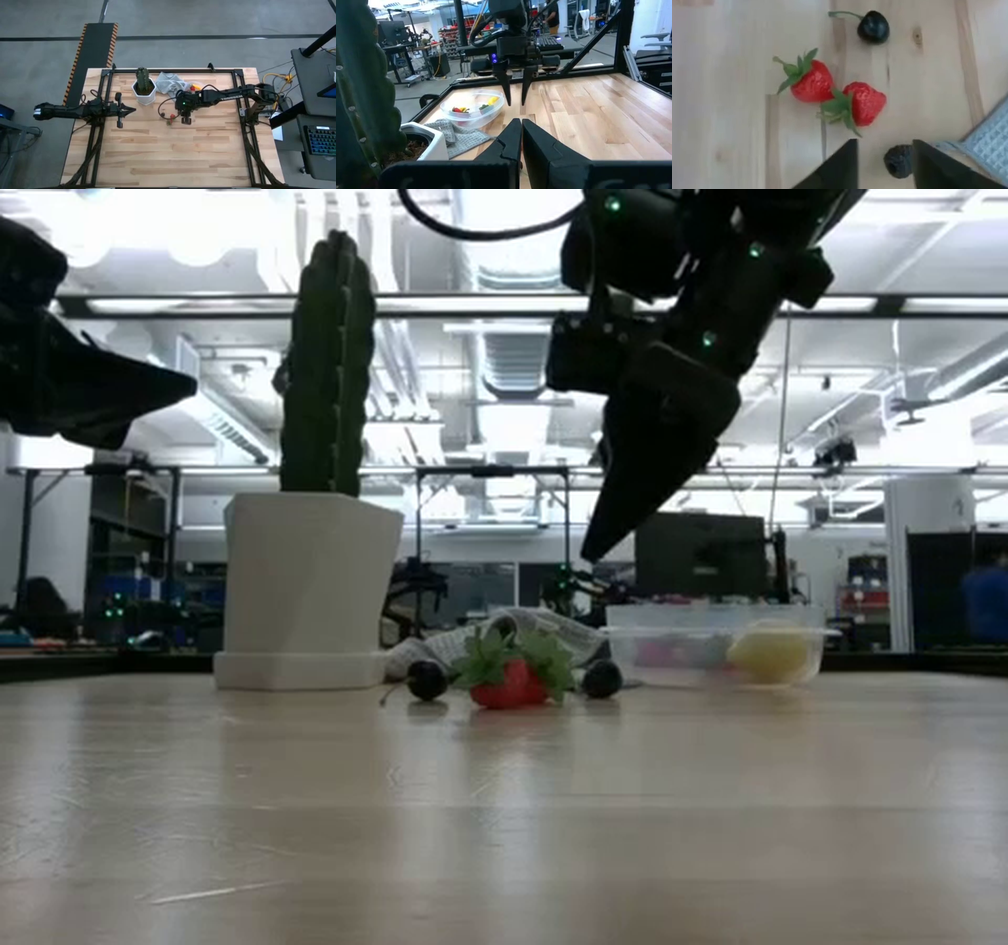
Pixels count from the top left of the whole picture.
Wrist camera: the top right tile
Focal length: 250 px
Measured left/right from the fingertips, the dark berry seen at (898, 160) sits 1.1 cm right.
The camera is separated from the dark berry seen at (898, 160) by 17.6 cm.
